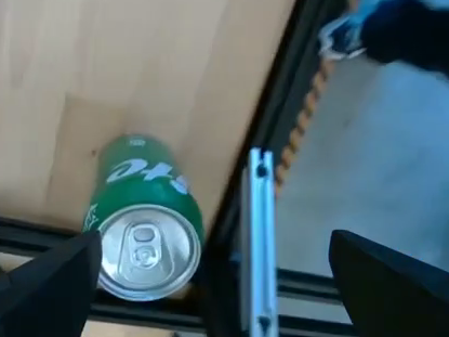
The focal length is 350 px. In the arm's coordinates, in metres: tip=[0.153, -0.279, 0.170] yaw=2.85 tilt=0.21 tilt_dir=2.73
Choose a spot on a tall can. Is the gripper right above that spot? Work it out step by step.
Tall can: at (144, 211)
Going straight down, the gripper lands at: (145, 125)
Error right in the picture ≈ -0.015 m
Error up in the picture ≈ -0.021 m
Picture right, in the arm's axes = (cos(yaw), sin(yaw)) = (cos(2.85), sin(2.85)) = (-0.958, 0.287)
Picture up, in the arm's axes = (-sin(yaw), cos(yaw)) = (-0.287, -0.958)
Move = error right × picture right + error up × picture up = -0.015 × (-0.958, 0.287) + (-0.021) × (-0.287, -0.958) = (0.020, 0.016) m
New position = tip + move = (0.153, -0.279) + (0.020, 0.016) = (0.173, -0.263) m
Length of the move = √(0.020² + 0.016²) = 0.026 m
Lined up (within 0.02 m)? 0.026 ≥ 0.02, so no
